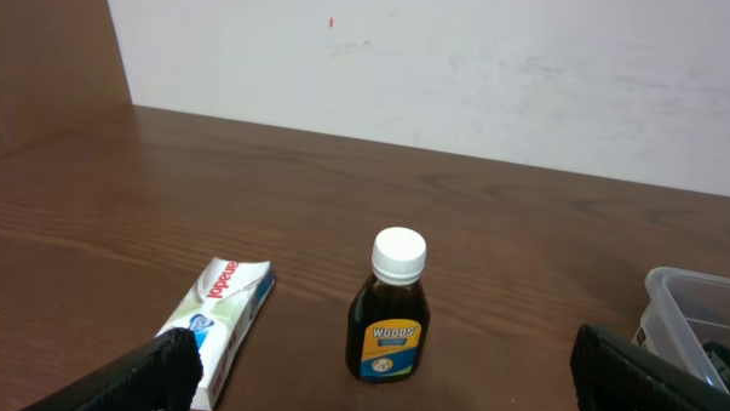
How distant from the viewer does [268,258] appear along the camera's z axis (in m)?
0.37

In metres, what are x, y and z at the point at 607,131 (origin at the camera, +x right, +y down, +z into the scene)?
(0.338, -0.103, 0.535)

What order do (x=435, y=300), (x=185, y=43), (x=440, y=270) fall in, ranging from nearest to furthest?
1. (x=435, y=300)
2. (x=440, y=270)
3. (x=185, y=43)

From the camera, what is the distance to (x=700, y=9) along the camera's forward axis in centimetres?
44.5

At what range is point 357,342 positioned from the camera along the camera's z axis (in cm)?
24.9

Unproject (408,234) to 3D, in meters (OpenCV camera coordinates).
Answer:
(0.025, 0.017, 0.227)

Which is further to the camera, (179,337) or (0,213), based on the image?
(0,213)

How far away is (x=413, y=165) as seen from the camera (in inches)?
21.96

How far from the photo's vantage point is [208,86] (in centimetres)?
63.4

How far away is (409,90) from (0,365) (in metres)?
0.51

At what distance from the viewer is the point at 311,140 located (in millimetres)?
607

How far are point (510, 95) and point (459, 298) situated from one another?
330 millimetres

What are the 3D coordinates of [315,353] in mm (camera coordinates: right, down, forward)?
(-36, 107, 285)

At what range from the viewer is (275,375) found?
0.27m

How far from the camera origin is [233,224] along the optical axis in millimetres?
411

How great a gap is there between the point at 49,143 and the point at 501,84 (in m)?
0.62

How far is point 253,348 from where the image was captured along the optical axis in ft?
0.94

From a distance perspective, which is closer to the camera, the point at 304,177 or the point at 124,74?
the point at 304,177

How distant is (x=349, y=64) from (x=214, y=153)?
22.7 cm

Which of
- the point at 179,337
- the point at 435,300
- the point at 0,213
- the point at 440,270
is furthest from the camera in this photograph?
the point at 0,213

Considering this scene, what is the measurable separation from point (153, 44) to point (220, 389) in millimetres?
568

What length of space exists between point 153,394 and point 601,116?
60.2 cm

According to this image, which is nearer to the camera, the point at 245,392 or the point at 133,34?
the point at 245,392
